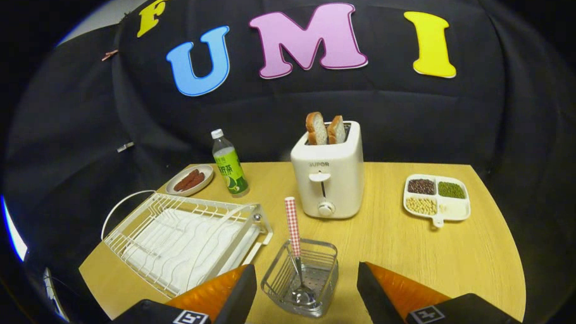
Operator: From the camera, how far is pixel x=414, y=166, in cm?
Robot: Maybe 53.2 cm.
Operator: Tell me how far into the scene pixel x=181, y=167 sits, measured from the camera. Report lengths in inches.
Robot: 40.2 in or so.
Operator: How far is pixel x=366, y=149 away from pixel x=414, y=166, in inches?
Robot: Just about 7.5 in.
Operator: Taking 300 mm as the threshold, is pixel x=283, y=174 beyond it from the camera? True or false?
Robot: True.
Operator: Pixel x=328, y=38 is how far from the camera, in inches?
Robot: Approximately 20.6 in.
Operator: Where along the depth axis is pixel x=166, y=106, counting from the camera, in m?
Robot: 0.824 m or so.
